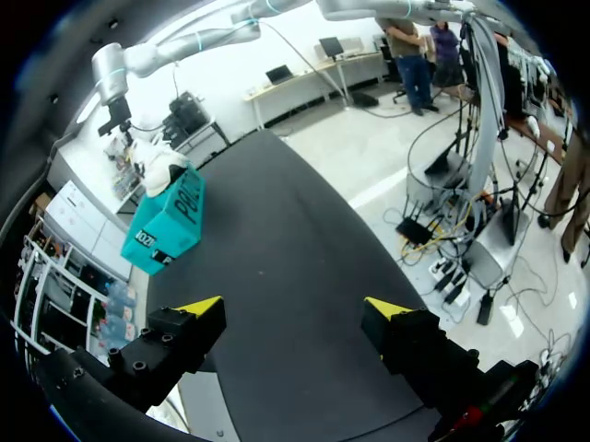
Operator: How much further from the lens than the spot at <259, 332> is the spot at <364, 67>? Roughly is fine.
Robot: About 232 centimetres.
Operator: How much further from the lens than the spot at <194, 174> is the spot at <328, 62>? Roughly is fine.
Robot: About 154 centimetres.
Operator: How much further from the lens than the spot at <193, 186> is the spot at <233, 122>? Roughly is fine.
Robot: About 205 centimetres.
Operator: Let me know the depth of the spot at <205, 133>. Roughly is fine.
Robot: About 272 centimetres.
